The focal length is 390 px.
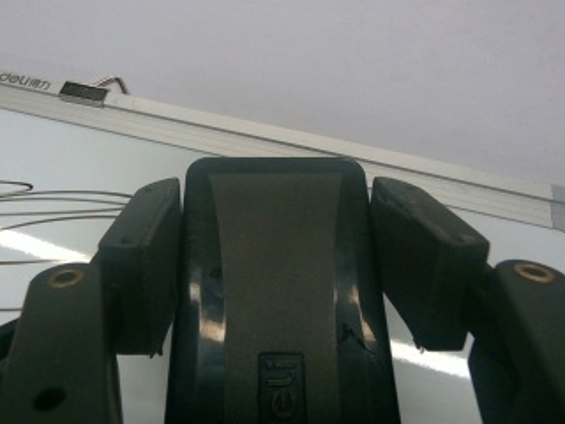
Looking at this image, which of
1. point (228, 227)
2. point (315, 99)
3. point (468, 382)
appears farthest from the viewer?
point (315, 99)

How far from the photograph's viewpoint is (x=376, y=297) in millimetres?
86

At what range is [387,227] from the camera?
0.092 metres

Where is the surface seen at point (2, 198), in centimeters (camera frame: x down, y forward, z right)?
(-0.5, 12.6, -9.8)

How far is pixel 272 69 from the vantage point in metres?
0.176

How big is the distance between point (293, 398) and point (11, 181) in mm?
124

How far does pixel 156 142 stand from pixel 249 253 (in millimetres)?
78

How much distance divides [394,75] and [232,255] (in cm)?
13.6

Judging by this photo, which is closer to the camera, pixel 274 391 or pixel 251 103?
pixel 274 391

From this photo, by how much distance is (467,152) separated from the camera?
165 mm

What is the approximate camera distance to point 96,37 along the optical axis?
176 millimetres

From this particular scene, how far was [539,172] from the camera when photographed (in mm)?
164

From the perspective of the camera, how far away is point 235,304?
0.080m

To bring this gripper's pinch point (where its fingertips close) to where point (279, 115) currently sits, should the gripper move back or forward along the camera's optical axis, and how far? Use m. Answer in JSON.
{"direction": "forward", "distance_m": 0.052}

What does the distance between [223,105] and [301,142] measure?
42 millimetres

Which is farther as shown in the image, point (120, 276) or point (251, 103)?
point (251, 103)

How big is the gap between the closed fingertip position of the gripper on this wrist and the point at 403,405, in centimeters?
6.1

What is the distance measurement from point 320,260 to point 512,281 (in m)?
0.036

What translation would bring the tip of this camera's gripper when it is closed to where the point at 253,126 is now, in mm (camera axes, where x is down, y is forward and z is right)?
(-39, 35, -10)

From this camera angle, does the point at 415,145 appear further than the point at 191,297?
Yes

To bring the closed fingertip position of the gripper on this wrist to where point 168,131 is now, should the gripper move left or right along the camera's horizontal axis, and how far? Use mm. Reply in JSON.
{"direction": "left", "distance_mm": 42}

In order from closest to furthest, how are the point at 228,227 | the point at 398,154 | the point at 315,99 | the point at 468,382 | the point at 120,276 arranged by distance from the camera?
the point at 120,276, the point at 228,227, the point at 468,382, the point at 398,154, the point at 315,99

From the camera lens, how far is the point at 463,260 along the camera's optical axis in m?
0.073

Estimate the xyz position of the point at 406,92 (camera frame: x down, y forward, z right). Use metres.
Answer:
(-0.053, 0.177, 0.055)

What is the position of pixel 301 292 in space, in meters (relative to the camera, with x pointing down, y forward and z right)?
(0.017, 0.082, 0.004)

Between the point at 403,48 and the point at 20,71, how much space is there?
0.179 meters

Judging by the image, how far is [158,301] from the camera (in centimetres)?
7.5
